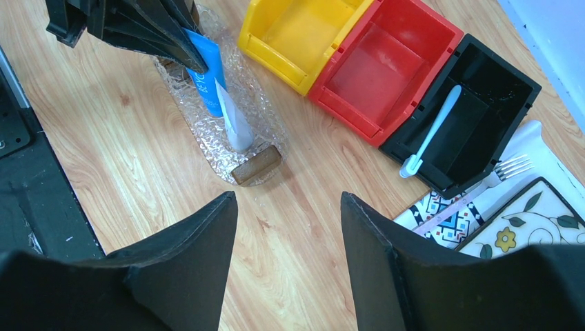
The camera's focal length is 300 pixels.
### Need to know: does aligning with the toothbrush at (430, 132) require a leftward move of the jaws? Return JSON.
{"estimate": false}

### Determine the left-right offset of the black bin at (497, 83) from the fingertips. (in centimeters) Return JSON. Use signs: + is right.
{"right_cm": 29.5}

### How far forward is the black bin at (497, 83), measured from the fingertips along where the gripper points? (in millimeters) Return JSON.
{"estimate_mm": 268}

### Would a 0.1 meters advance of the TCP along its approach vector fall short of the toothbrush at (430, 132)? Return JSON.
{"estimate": true}

